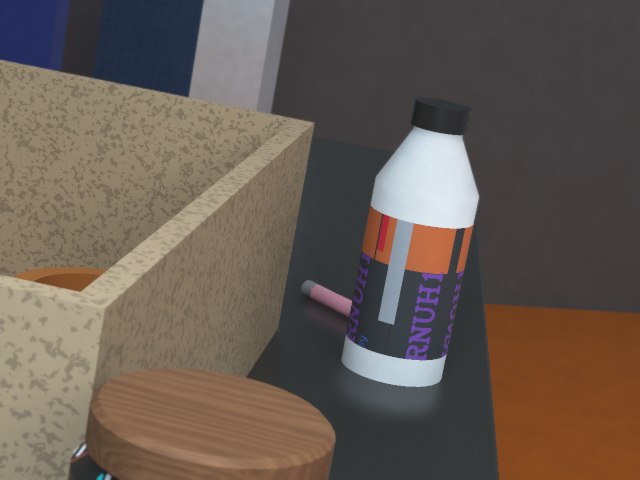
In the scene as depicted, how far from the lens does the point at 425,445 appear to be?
27.98 inches

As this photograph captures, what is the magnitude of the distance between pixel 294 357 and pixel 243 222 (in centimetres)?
17.0

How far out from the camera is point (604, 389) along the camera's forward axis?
10.054 ft

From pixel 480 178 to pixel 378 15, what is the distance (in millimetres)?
471

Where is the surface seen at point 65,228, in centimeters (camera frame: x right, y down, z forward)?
(-14.4, -0.6, 84.3)

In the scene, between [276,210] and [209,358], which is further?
[276,210]

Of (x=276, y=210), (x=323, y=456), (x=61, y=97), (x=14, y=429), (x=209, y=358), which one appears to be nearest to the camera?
(x=323, y=456)

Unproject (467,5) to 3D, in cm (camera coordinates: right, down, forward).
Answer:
(32.7, -51.9, 330.9)

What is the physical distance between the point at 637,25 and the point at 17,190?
111.52 inches

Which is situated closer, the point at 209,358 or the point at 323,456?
the point at 323,456

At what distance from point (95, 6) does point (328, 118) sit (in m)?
0.574

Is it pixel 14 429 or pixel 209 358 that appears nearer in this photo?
pixel 14 429

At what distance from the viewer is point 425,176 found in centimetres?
76.7

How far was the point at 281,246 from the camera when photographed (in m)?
0.791

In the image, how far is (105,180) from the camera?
2.735ft

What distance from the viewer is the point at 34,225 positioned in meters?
0.846

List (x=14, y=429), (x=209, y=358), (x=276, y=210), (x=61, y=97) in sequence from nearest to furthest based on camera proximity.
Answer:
(x=14, y=429), (x=209, y=358), (x=276, y=210), (x=61, y=97)

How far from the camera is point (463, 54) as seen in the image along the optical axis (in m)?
3.340

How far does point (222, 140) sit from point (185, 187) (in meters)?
0.034

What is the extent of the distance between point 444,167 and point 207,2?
44.38 inches

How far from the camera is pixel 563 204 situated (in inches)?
139.78

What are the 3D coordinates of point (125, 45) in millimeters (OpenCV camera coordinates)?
(-373, -373, 2868)

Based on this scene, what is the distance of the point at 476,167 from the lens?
11.270 ft
